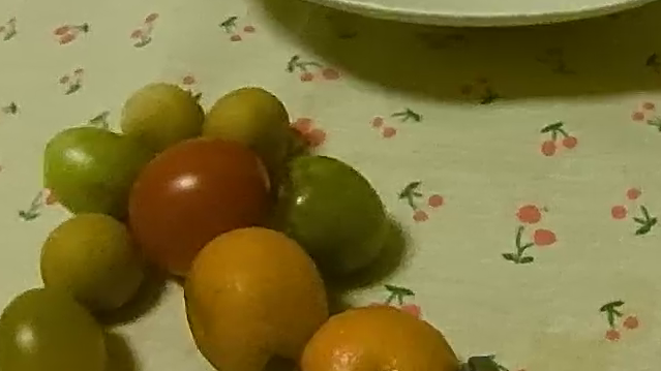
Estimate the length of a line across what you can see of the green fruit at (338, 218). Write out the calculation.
True size ≈ 3.2 cm
Opposite edges: (287, 169), (378, 257)
Size in pixels = √((378 − 287)² + (257 − 169)²) = 127 px
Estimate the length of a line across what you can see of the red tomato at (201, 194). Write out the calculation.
True size ≈ 3.9 cm
Opposite edges: (135, 237), (258, 158)
Size in pixels = √((258 − 135)² + (237 − 158)²) = 146 px
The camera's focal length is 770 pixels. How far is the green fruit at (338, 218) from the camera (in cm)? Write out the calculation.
Depth = focal length × true size ÷ size in pixels = 770 × 3.2 ÷ 127 = 19.4 cm
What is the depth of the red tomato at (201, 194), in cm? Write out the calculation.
Depth = focal length × true size ÷ size in pixels = 770 × 3.9 ÷ 146 = 20.6 cm
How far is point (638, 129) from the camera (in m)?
0.226
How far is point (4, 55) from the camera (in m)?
0.291
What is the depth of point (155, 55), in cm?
27.0
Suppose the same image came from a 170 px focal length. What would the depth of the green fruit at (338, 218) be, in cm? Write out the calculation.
Depth = focal length × true size ÷ size in pixels = 170 × 3.2 ÷ 127 = 4.3 cm
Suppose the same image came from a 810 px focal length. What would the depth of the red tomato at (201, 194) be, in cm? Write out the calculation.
Depth = focal length × true size ÷ size in pixels = 810 × 3.9 ÷ 146 = 21.6 cm
